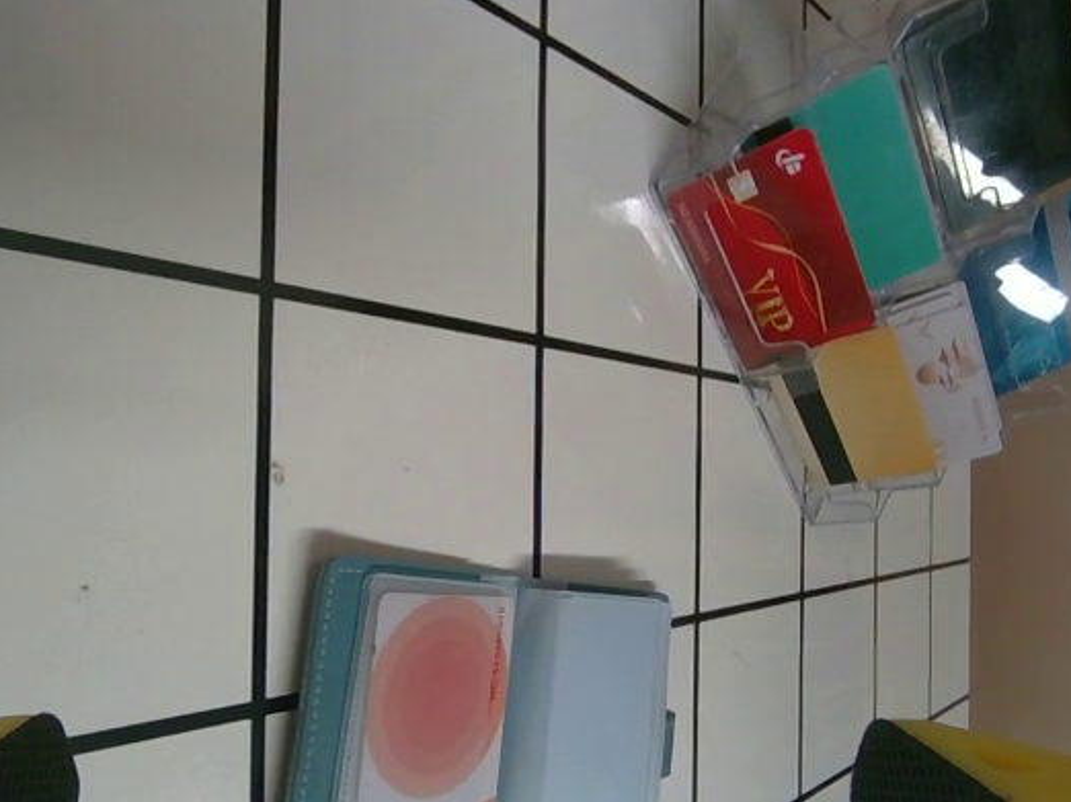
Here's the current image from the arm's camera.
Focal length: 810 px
Q1. If the image were displayed upside down on a monitor, which of the yellow card near <877, 407> or the pink-white card near <425, 735> would a viewer see further up the screen?
A1. the pink-white card

Q2. If both were the same real size, which would look smaller in the photo: the pink-white card near <425, 735> or the yellow card near <877, 407>?
A2. the yellow card

Q3. Ranked by vertical place in the image, with rank 1 nearest the top edge, which of the pink-white card near <425, 735> or the teal card near <877, 171> has the higher-numbered rank?
A3. the pink-white card

